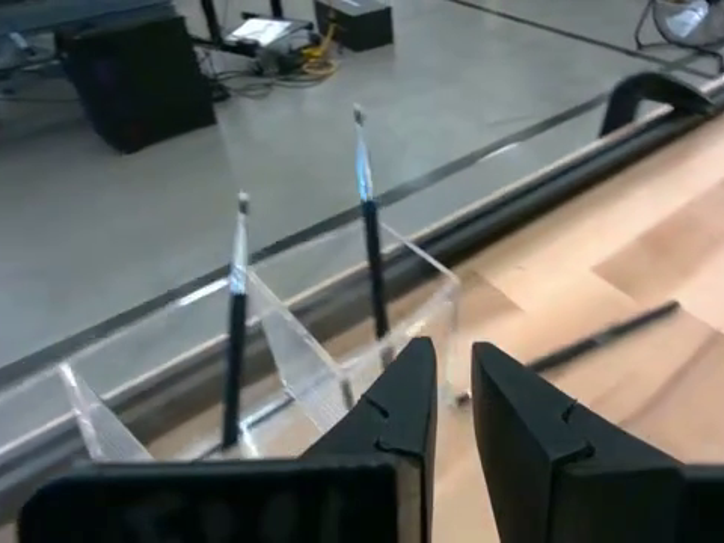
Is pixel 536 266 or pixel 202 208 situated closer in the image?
pixel 536 266

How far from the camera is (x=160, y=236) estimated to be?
1.78m

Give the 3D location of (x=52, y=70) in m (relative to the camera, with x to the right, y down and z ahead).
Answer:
(-1.336, -0.873, 2.259)

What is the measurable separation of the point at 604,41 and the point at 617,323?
312.2 centimetres

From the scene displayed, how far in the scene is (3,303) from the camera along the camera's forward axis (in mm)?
1608

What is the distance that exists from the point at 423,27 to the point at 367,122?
4.329 ft

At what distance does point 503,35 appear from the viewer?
9.595ft

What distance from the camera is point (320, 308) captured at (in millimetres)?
266

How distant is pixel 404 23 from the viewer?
3226 millimetres

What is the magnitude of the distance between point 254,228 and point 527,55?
6.317ft

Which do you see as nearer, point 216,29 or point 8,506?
point 8,506

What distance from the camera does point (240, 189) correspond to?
195.0 cm

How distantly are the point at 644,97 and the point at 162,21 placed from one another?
2.13m

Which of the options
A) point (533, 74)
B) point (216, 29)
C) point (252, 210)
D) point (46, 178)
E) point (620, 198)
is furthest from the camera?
point (216, 29)

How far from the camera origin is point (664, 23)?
2.50 metres

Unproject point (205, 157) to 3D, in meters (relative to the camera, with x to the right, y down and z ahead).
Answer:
(-0.656, -0.483, 2.154)

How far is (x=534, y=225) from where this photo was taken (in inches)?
12.55

